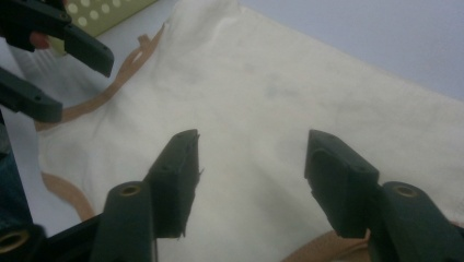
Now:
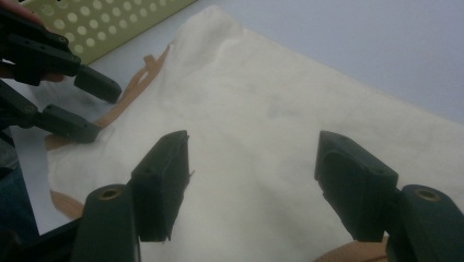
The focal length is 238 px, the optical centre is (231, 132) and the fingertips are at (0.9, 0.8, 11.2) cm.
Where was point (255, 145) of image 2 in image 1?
[252, 126]
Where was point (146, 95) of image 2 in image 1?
[140, 75]
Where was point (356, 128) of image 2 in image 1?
[356, 108]
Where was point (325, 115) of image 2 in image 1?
[325, 95]
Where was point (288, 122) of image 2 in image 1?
[286, 103]
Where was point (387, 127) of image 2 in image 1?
[390, 107]
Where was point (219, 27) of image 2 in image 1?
[216, 5]
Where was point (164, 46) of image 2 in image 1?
[159, 25]
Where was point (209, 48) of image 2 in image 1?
[206, 27]
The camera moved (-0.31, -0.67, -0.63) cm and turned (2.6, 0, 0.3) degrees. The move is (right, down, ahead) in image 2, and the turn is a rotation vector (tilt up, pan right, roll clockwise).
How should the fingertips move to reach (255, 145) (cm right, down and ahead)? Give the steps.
Same point in image 1: (252, 126)
Lens distortion: small
Corrected for the turn = (252, 126) rotated by (-2.6, 0, -0.3) degrees = (252, 137)
Shift in y = 137 - 145 = -8 px, too small to triangulate
Depth ≈ 18.0 cm
Right of the camera = (x - centre x) * depth / focal length = (255 - 231) * 18.0 / 238 = 1.8 cm
Down from the camera = (y - centre y) * depth / focal length = (145 - 132) * 18.0 / 238 = 1.0 cm
Offset = (right, down, depth) - fingertips = (1.8, 1.0, 18.0) - (0.9, 0.8, 11.2) = (0.9, 0.2, 6.8) cm
Between the fingers? no
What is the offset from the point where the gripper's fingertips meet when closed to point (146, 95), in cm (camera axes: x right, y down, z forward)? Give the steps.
Same point in image 1: (140, 75)
Lens distortion: small
Corrected for the turn = (140, 75) rotated by (-2.6, 0, -0.3) degrees = (141, 87)
Shift in y = 87 - 95 = -8 px, too small to triangulate
Depth ≈ 23.7 cm
Right of the camera = (x - centre x) * depth / focal length = (146 - 231) * 23.7 / 238 = -8.5 cm
Down from the camera = (y - centre y) * depth / focal length = (95 - 132) * 23.7 / 238 = -3.7 cm
Offset = (right, down, depth) - fingertips = (-8.5, -3.7, 23.7) - (0.9, 0.8, 11.2) = (-9.4, -4.5, 12.5) cm
Between the fingers? no
